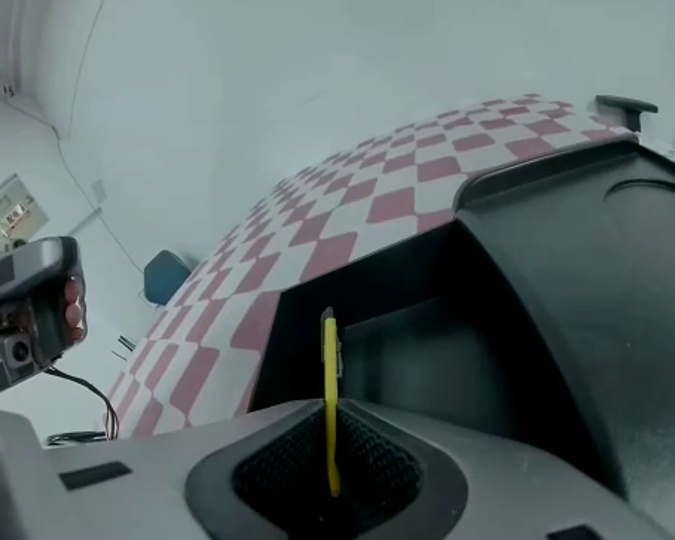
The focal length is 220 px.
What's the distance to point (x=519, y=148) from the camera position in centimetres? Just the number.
26.2
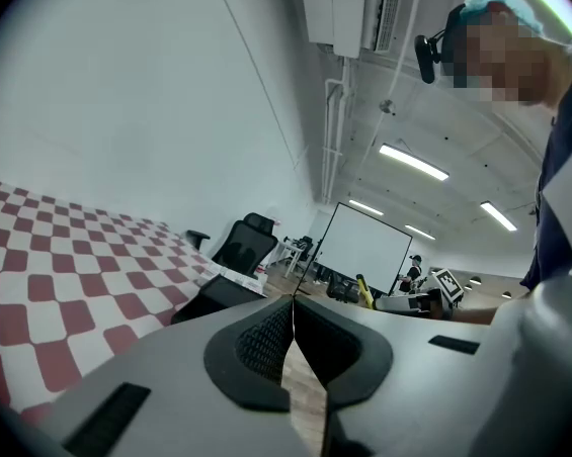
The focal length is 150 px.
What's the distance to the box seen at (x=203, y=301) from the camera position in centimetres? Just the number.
37.9
